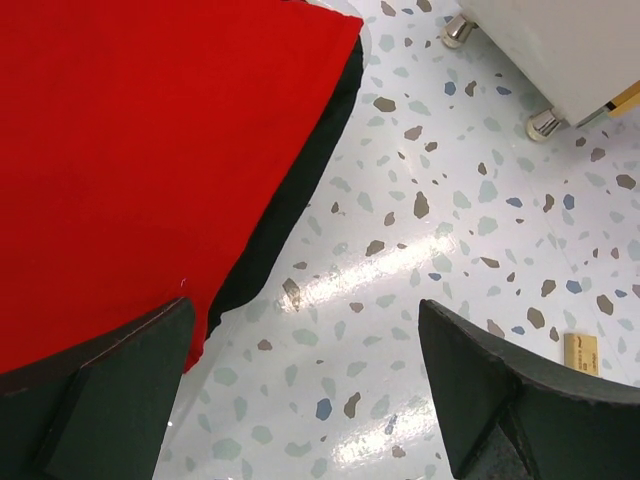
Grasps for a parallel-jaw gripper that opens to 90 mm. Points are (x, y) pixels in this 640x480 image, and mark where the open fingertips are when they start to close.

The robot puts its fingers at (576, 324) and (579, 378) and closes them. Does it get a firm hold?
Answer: Yes

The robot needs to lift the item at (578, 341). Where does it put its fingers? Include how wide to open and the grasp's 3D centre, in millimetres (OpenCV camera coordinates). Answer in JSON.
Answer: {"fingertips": [[554, 348], [599, 352]], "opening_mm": 42, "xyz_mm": [215, 92, 330]}

